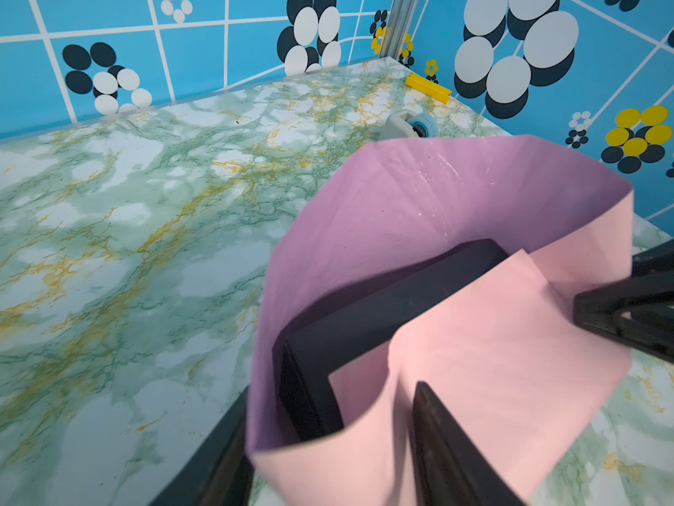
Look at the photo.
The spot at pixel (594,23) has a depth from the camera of 43.8 centimetres.
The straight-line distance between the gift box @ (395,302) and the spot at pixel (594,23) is 61.2 centimetres.
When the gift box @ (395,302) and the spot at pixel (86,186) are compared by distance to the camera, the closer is the gift box @ (395,302).
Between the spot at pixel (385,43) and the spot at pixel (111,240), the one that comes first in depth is the spot at pixel (111,240).
